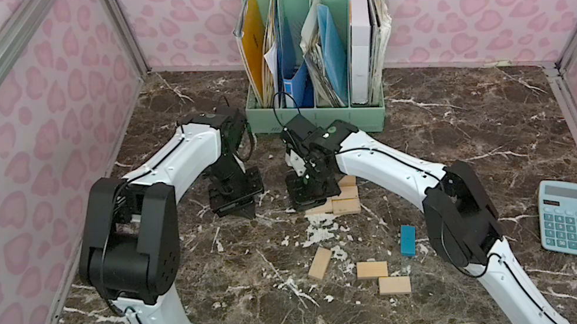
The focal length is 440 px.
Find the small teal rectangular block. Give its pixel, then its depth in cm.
(409, 234), 91.6 cm
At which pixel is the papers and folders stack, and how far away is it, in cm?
(300, 51), 95.7 cm
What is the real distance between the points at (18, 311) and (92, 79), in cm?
49.7
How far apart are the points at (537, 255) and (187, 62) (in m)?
1.006
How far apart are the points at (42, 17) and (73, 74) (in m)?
0.191
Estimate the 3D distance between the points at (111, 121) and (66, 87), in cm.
19.7
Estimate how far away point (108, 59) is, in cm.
111.9
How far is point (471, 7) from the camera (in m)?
1.132
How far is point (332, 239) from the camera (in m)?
0.920
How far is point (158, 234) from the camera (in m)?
0.487
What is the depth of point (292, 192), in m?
0.856
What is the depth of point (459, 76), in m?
1.214
